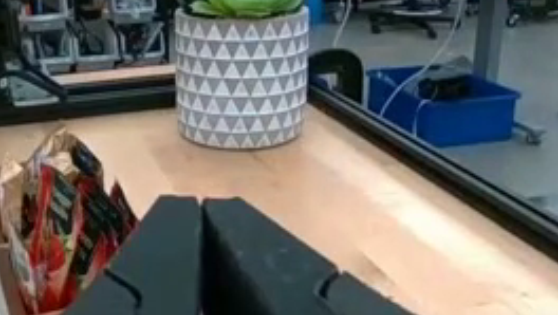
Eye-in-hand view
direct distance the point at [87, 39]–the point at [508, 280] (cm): 206.0
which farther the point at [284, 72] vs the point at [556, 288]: point at [284, 72]
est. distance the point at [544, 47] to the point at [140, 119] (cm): 408.9
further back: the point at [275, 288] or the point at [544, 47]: point at [544, 47]
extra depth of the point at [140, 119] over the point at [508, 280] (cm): 24.9
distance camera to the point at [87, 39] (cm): 231.0
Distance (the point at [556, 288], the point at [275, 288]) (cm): 44.2
